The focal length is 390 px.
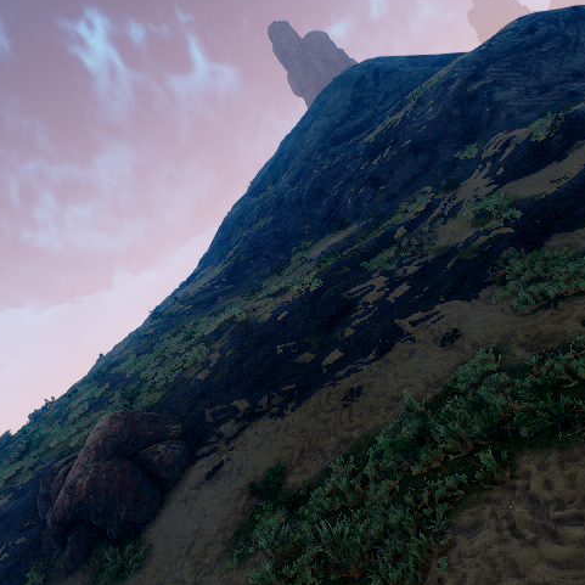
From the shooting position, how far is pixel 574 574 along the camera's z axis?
2.77 m

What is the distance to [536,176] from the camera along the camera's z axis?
1263cm

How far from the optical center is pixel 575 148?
13012 millimetres

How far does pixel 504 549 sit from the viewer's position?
133 inches

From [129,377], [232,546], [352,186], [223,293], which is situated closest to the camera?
[232,546]

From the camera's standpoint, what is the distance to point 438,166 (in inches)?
723

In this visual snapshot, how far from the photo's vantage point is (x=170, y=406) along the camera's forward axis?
46.9 feet

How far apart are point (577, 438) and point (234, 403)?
9.89 metres

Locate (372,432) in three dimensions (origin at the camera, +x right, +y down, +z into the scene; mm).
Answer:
(1574, 2705, 7637)

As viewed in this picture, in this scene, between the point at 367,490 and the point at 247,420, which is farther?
the point at 247,420

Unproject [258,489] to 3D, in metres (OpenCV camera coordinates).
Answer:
(-0.66, 3.89, 7.95)

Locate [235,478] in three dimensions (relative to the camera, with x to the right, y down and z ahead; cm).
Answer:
(-134, 440, 954)

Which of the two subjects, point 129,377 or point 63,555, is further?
point 129,377

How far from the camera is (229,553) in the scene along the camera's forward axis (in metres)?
7.05

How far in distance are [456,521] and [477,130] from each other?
18.8 metres

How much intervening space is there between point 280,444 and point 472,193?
11.4m

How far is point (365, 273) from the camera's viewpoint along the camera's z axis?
1461cm

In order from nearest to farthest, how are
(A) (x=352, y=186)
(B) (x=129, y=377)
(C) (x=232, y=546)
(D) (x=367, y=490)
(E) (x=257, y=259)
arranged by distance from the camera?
1. (D) (x=367, y=490)
2. (C) (x=232, y=546)
3. (B) (x=129, y=377)
4. (A) (x=352, y=186)
5. (E) (x=257, y=259)

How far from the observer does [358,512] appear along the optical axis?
5428 millimetres

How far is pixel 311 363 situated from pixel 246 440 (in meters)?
2.87

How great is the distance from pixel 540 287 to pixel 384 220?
34.1 feet

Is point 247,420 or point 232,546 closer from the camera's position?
point 232,546

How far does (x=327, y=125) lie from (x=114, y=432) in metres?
32.2
